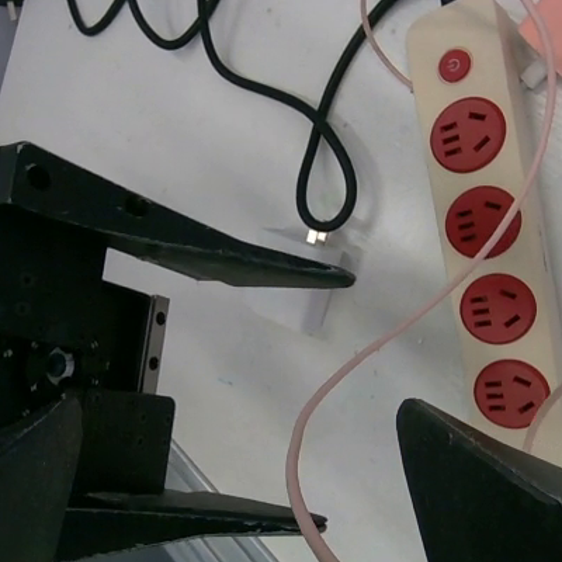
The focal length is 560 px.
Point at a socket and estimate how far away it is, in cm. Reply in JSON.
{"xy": [468, 134], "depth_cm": 27.4}
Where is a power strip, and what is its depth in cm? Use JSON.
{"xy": [465, 75], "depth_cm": 27.2}
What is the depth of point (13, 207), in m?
0.168
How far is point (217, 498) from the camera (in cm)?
21.2
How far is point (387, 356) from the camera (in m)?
0.354
